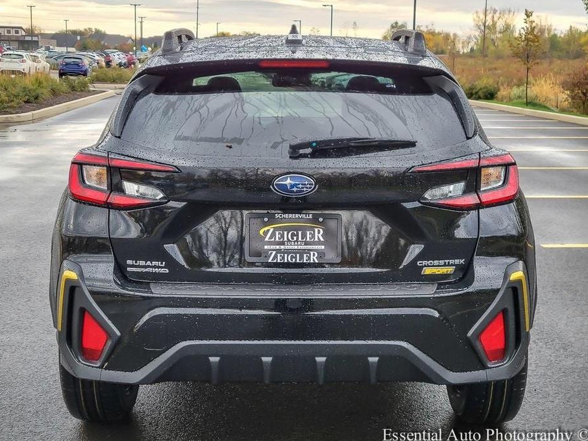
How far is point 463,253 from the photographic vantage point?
10.7 feet

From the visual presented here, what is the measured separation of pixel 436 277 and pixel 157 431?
4.91 ft

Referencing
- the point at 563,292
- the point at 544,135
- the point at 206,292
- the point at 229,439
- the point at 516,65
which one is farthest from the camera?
the point at 516,65

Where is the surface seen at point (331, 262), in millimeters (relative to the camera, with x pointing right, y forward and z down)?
(142, 3197, 160)

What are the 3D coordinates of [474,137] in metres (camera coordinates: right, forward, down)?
(0.73, 3.40, -0.34)

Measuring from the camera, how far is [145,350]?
320 centimetres

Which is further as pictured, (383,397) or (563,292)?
(563,292)

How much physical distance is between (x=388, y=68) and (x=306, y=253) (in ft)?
2.93

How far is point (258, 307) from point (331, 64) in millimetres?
1071

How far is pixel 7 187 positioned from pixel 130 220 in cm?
904

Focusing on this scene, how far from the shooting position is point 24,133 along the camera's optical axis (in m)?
19.9

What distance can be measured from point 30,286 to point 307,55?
3.73m

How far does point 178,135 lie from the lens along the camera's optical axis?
130 inches

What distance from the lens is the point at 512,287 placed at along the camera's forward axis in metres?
3.28

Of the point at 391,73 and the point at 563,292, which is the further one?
the point at 563,292

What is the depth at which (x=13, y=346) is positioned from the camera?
5.02 meters

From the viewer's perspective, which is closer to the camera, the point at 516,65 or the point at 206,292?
the point at 206,292

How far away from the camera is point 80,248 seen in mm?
3285

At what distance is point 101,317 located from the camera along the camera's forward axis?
127 inches

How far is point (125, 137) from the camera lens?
3350mm

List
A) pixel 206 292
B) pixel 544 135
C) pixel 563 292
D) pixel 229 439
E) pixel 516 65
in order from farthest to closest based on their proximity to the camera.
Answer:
pixel 516 65 → pixel 544 135 → pixel 563 292 → pixel 229 439 → pixel 206 292

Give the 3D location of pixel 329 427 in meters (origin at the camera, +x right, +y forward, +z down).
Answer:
(0.16, 3.87, 0.95)

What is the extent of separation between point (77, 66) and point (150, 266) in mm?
54922
